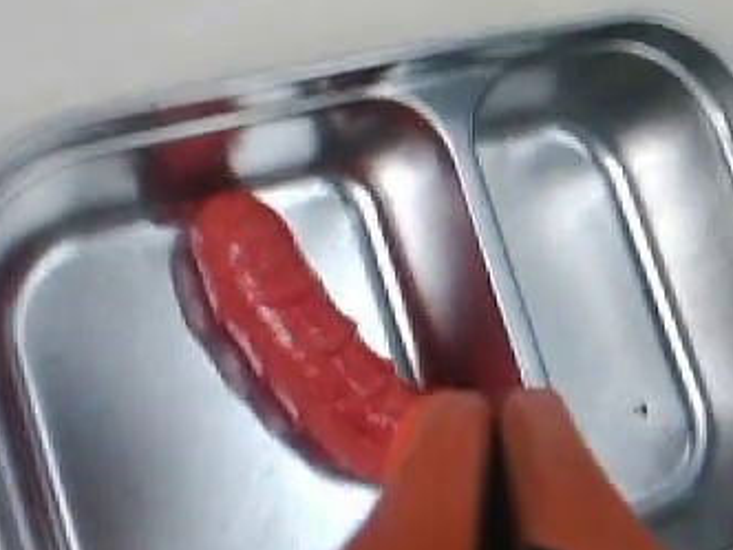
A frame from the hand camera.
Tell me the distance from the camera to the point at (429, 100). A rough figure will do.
11 inches

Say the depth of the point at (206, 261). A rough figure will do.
12 inches

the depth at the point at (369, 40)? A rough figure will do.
13 inches

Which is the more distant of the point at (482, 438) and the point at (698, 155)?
the point at (698, 155)

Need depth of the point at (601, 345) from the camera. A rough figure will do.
13 inches

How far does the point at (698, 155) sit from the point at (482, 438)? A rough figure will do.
10 inches

